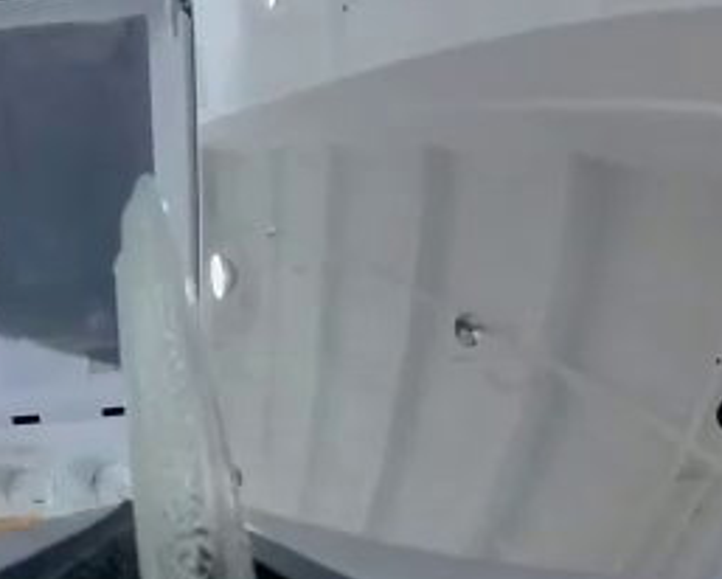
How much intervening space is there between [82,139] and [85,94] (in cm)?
3.3

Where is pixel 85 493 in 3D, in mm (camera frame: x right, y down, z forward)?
(-223, 184, 291)

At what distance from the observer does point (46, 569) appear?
0.177ft

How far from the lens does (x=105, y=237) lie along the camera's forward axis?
27.8 centimetres

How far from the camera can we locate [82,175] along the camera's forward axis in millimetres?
254

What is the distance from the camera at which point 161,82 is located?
0.245m

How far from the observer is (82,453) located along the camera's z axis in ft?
0.930

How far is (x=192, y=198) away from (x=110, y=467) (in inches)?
9.40

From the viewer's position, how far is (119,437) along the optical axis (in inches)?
12.09

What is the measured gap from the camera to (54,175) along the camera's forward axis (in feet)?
0.797

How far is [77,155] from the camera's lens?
9.71 inches

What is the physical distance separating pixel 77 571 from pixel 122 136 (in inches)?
11.18

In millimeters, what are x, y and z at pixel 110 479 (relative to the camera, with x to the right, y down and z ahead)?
(-198, 167, 296)

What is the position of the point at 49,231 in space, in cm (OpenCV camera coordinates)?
(-22.6, -4.7, 25.5)

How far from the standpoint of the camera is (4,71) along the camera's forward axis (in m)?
0.197
